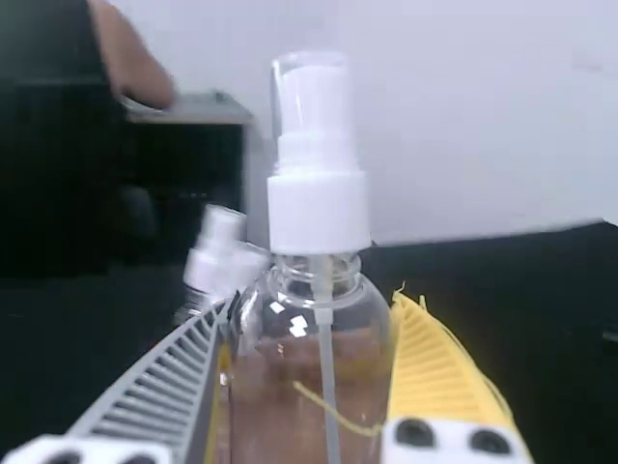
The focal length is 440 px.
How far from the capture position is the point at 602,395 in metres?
0.343

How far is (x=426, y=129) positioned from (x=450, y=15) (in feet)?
0.806

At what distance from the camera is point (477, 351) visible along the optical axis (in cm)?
38.4

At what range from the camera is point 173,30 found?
1.491m

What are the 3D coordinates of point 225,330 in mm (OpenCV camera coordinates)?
(-19, 27, 114)

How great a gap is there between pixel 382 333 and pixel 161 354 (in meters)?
0.053

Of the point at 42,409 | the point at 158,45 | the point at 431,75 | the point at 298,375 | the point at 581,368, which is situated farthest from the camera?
the point at 158,45

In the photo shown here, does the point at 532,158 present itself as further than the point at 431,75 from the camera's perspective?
No

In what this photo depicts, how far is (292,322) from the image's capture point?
107mm

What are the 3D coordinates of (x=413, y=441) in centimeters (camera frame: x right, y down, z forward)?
(2.0, 3.6, 7.5)

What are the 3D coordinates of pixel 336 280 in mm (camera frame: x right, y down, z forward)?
(9, 13, 106)

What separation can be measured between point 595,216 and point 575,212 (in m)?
0.035

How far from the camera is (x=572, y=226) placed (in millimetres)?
675

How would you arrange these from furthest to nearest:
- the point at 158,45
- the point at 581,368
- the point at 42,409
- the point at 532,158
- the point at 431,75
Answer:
the point at 158,45, the point at 431,75, the point at 532,158, the point at 581,368, the point at 42,409

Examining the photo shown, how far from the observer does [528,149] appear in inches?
31.92

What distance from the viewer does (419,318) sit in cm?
11.5

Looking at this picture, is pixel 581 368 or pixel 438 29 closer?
pixel 581 368

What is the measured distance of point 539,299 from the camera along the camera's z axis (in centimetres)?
47.0

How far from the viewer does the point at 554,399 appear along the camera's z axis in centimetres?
33.9

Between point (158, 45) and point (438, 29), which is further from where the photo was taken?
point (158, 45)

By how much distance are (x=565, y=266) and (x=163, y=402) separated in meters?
0.583

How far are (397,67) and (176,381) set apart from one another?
45.61 inches

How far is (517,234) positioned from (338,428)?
61.1 centimetres
